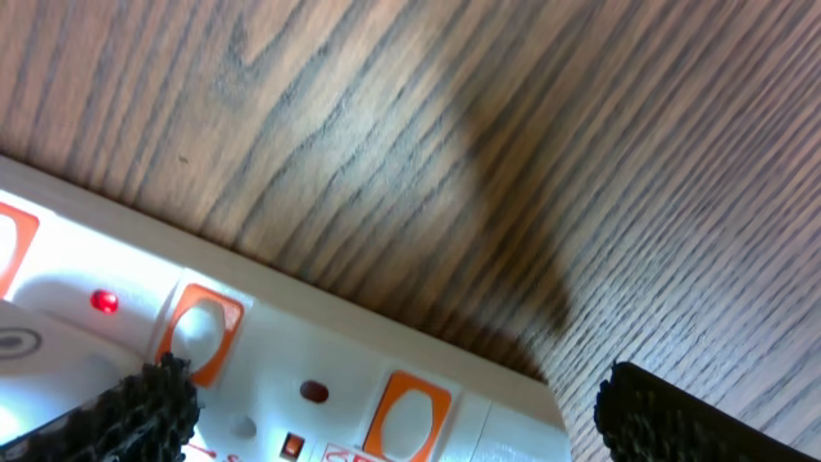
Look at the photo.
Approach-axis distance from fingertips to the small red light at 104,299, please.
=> 0.010 metres
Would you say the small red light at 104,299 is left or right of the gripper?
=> left
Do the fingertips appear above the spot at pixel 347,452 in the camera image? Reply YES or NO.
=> YES
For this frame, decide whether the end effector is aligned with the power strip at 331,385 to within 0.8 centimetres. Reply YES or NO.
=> NO
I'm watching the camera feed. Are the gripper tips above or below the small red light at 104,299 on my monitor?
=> below
